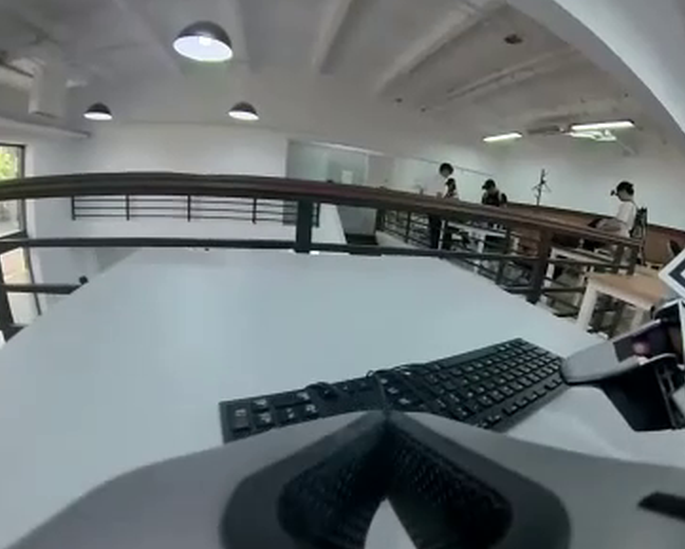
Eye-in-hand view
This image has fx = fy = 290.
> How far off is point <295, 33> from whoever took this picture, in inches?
Around 159.7in.
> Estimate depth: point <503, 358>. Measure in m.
Somewhere near 0.323m.
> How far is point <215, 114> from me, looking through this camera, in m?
Estimated at 5.482m.
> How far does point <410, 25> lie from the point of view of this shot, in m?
3.479m.
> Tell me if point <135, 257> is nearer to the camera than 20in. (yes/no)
No
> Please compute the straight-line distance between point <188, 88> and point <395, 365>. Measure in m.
Roughly 6.685m.
